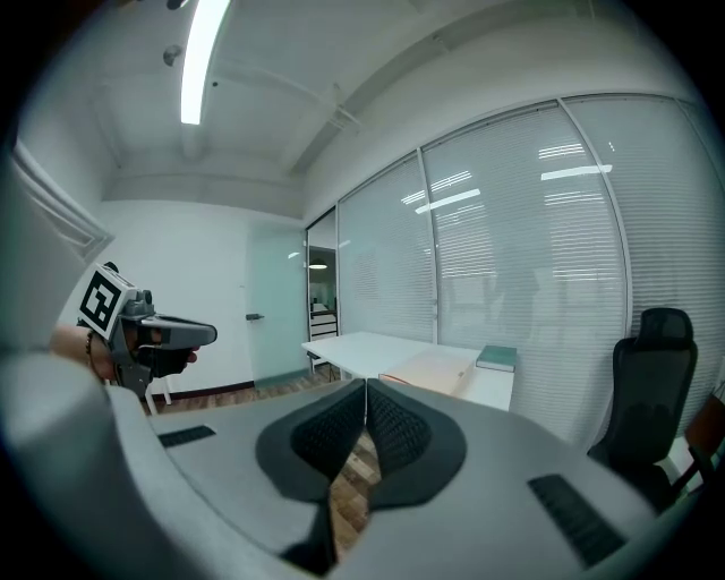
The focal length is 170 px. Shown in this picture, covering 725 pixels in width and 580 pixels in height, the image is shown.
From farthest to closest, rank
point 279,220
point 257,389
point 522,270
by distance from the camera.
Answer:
point 279,220, point 257,389, point 522,270

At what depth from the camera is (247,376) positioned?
190.7 cm

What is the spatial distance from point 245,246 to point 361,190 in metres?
1.718

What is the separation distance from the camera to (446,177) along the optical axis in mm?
985

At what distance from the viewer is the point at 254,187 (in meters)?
2.167

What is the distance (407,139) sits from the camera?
1.187 m

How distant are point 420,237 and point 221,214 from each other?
8.375 feet

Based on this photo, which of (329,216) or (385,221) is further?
(329,216)

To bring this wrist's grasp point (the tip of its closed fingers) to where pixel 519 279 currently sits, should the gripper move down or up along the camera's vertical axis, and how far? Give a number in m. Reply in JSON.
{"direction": "up", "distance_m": 0.108}

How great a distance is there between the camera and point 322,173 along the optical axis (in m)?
2.249

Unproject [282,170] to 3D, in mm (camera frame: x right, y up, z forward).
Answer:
(-1414, 2070, 2442)

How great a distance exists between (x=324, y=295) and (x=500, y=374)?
252.0cm

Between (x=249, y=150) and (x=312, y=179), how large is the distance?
120.4 cm

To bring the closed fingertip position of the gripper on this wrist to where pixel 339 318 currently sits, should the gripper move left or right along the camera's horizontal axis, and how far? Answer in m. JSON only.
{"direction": "left", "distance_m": 0.268}

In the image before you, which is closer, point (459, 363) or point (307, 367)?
point (459, 363)

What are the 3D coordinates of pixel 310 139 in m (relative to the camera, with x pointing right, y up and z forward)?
(-0.741, 2.086, 1.866)

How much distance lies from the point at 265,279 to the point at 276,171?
74.71 inches

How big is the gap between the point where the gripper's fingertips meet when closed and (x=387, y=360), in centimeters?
78.5

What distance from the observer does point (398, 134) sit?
1249 mm

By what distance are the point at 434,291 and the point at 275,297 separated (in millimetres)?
2081

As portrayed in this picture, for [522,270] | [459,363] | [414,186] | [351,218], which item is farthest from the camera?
[351,218]

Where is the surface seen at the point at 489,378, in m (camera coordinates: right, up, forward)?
(0.480, -0.341, 0.524)

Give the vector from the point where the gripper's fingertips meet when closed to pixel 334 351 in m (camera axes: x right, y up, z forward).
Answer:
(-0.172, -0.321, 0.884)

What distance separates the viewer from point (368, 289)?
153.0 centimetres

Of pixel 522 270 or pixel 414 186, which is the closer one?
pixel 522 270

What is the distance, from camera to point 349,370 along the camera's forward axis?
73.3 cm

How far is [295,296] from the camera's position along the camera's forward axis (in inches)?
95.89
